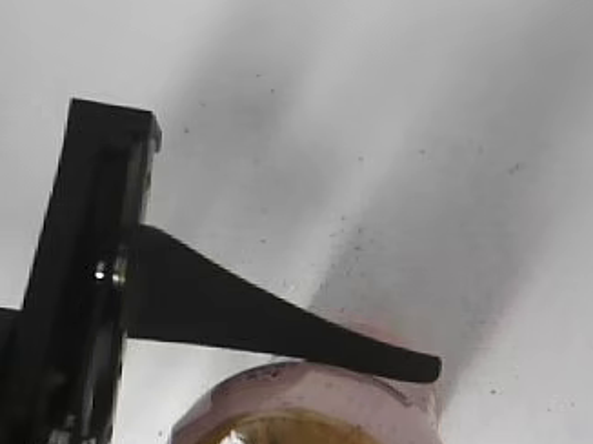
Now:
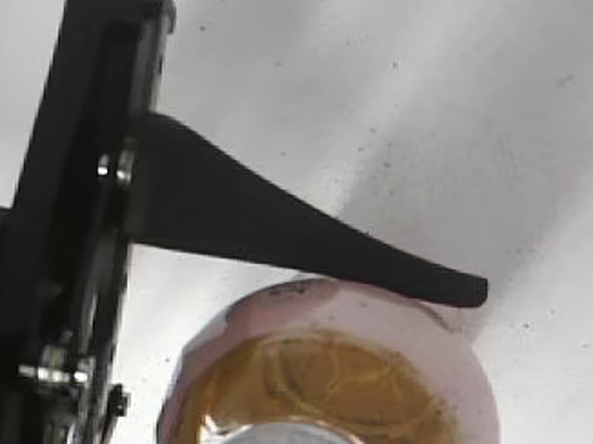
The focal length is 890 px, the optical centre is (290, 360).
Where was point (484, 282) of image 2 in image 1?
[437, 360]
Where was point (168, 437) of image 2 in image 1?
out of view
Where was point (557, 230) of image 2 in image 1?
[516, 303]
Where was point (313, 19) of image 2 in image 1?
[285, 120]
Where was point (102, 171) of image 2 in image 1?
[99, 276]
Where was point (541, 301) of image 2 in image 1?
[505, 368]
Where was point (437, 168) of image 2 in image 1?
[403, 250]
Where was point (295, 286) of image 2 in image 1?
[270, 369]
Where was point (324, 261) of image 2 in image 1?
[294, 346]
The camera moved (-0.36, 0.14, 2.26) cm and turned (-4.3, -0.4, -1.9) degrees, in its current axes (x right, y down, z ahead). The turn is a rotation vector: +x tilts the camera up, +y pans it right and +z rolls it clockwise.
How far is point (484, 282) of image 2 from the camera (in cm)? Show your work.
Match in image 1: (437, 360)
Lens distortion: small
With the camera's turn undone = (437, 360) rotated by (4.3, 0.4, 1.9) degrees = (445, 298)
Parallax in x = 445 - 484 = -39 px
Pixels from centre = 445 - 290 = 155 px
Depth = (focal length × move right - pixels from centre × move ahead) / parallax = (890 × (-0.36) - 155 × 2.26) / (-39) = (-320.4 - 350.3) / (-39) = -670.7 / (-39) = 17.2 cm
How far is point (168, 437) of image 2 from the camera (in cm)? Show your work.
Match in image 1: out of view, so can't triangulate
Depth by eye ≈ 15.1 cm
